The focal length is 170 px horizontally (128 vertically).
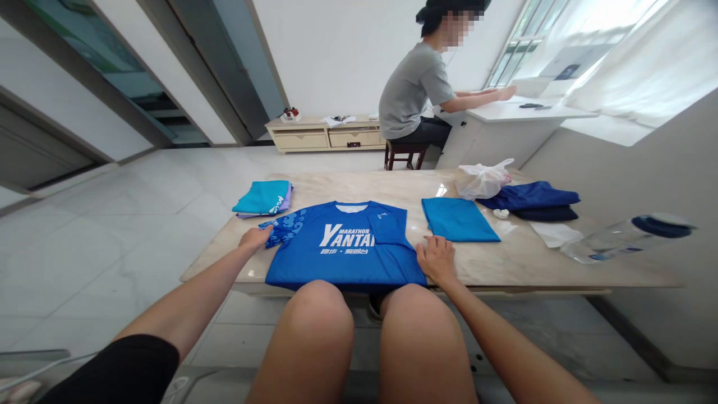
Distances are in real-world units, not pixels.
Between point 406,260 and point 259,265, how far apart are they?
1.475 ft

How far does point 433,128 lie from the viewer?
113.3cm

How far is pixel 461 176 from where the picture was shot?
2.270 ft

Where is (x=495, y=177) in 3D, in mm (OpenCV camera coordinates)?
(507, -124, 636)

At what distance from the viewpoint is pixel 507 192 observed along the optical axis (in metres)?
0.666

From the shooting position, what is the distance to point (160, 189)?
157.8 cm

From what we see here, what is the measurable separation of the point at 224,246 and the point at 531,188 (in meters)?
1.161

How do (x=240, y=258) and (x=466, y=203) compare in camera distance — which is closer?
(x=240, y=258)

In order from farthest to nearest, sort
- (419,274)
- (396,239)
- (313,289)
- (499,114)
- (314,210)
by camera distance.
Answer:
1. (499,114)
2. (314,210)
3. (396,239)
4. (419,274)
5. (313,289)

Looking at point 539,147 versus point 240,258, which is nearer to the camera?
point 240,258

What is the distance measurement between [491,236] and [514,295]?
316 mm

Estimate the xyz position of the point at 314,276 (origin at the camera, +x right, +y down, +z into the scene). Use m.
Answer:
(-0.116, 0.275, 0.489)

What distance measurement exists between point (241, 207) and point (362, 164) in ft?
4.635

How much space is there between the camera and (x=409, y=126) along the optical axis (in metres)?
1.096

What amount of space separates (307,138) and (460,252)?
2054 mm

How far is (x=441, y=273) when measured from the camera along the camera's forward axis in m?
0.426

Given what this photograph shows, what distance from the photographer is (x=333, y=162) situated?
1.972 meters

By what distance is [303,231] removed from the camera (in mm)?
620

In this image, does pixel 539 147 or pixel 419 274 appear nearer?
pixel 419 274

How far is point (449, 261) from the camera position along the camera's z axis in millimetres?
461

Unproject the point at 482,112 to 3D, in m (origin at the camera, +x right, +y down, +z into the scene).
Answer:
(0.627, -0.599, 0.868)

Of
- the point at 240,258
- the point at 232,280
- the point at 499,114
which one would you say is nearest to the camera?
the point at 232,280

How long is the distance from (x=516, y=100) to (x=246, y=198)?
1.984 m
